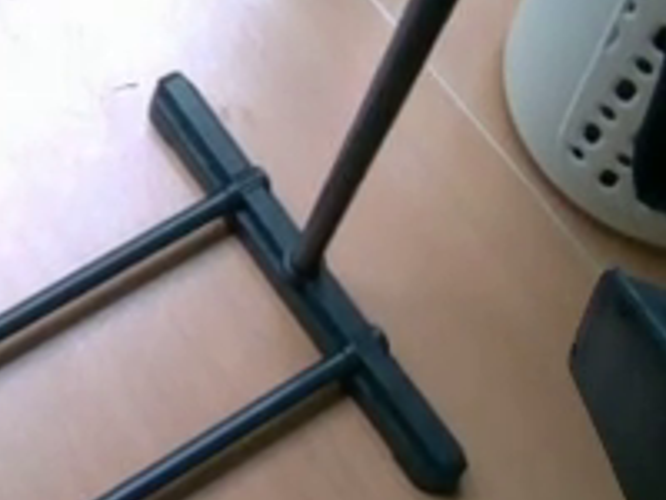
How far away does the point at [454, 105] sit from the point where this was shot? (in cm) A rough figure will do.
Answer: Looks like 100 centimeters.
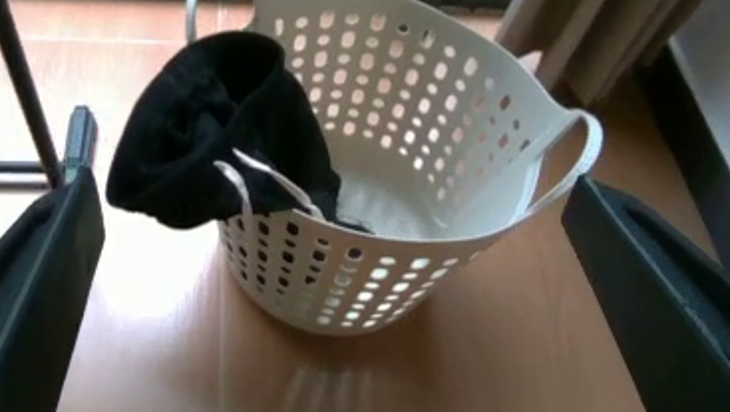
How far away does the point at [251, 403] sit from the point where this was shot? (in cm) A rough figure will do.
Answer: Looks like 78 centimeters.
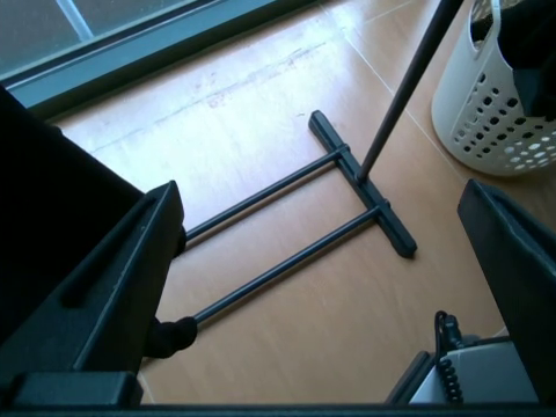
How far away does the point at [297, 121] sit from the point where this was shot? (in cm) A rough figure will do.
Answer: Looks like 92 centimeters.
